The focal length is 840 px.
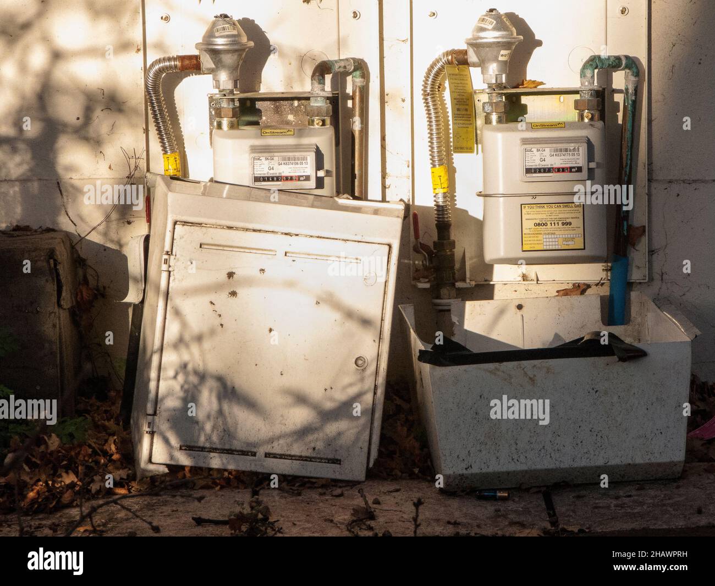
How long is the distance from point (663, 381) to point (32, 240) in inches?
126

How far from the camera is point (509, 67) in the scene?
4.64 m

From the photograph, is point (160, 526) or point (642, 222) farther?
point (642, 222)

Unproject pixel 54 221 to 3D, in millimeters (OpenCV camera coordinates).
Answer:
(-1716, -405, 4781)

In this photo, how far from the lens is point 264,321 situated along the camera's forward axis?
12.2 feet

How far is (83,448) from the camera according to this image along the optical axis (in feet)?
13.5

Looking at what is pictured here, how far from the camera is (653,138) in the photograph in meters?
4.75

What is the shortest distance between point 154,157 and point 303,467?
2010 millimetres

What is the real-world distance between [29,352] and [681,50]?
12.8 ft

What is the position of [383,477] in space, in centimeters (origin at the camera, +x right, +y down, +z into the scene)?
(12, 87, 400)

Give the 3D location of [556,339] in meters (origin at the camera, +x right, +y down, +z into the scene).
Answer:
(1.09, 0.26, 4.61)

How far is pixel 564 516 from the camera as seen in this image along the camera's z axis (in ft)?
11.5

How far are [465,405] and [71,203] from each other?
254 cm

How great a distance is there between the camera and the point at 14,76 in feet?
15.3

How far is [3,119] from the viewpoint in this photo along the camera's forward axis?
470 centimetres

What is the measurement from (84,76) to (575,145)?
106 inches

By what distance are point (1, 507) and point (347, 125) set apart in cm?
260

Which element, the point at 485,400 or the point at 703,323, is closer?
the point at 485,400

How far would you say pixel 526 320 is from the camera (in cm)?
462

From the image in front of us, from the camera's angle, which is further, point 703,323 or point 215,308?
point 703,323

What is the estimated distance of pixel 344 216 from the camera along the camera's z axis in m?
3.66
